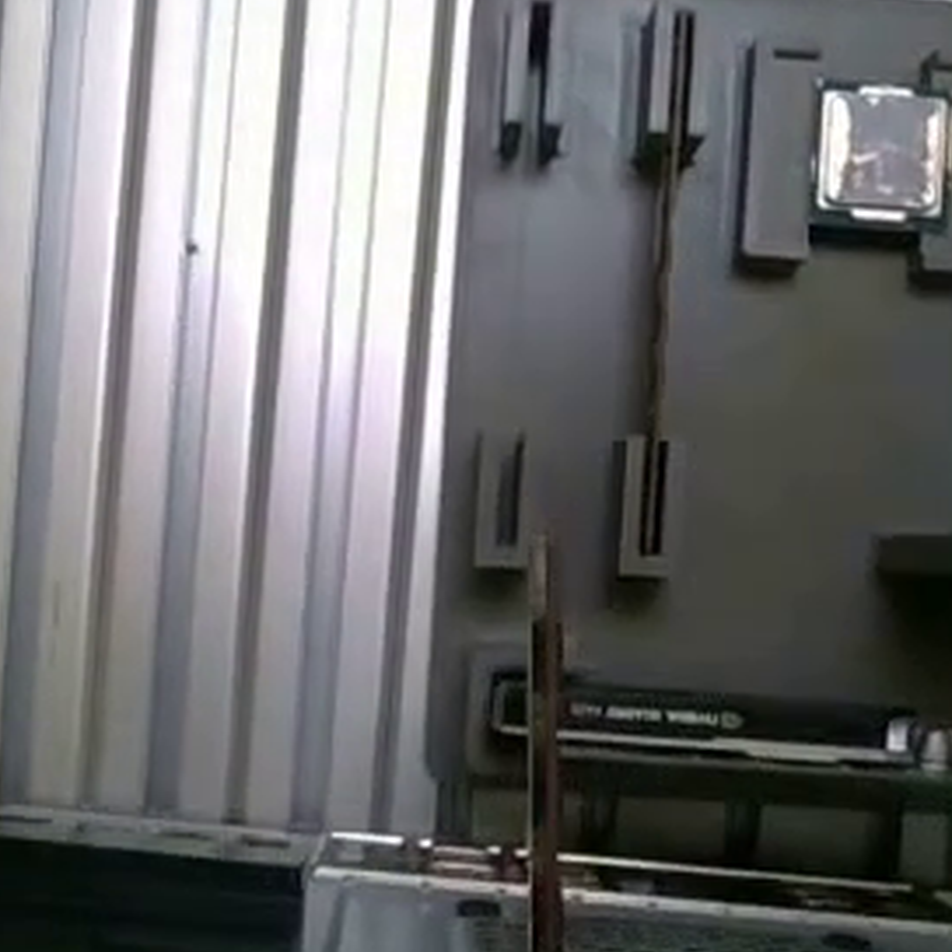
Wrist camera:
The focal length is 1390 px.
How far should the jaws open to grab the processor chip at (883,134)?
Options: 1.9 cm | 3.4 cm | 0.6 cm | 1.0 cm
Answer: 3.4 cm
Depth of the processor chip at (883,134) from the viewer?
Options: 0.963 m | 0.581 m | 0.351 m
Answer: 0.351 m
